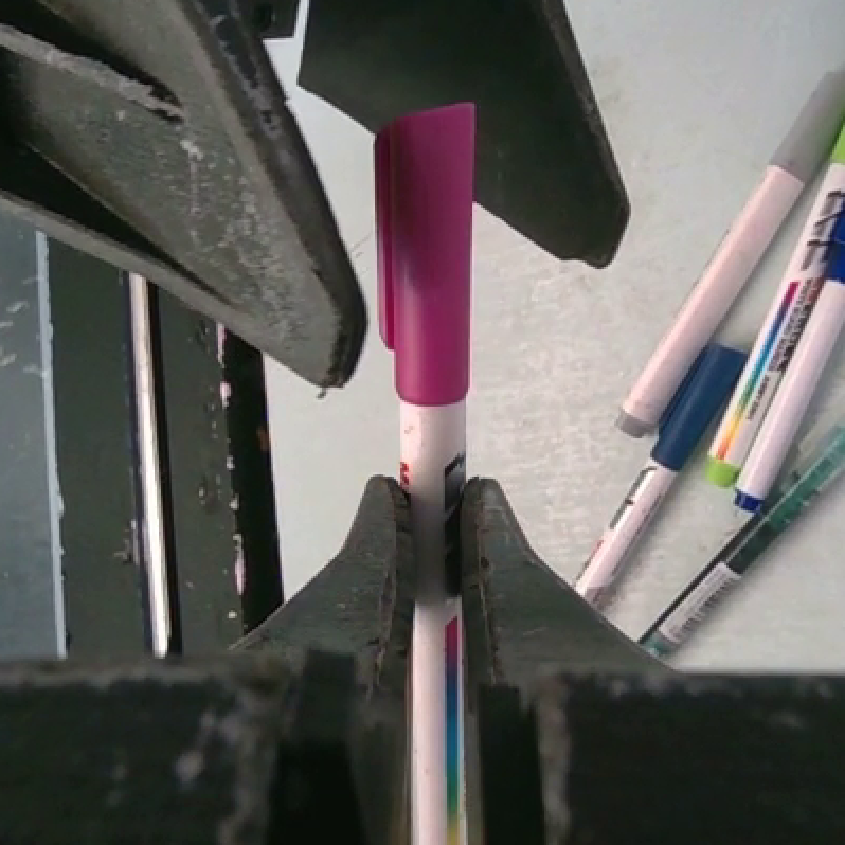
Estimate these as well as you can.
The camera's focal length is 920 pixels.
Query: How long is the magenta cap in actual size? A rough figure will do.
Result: That's around 4 centimetres.
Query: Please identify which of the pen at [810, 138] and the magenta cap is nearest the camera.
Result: The closer one is the magenta cap.
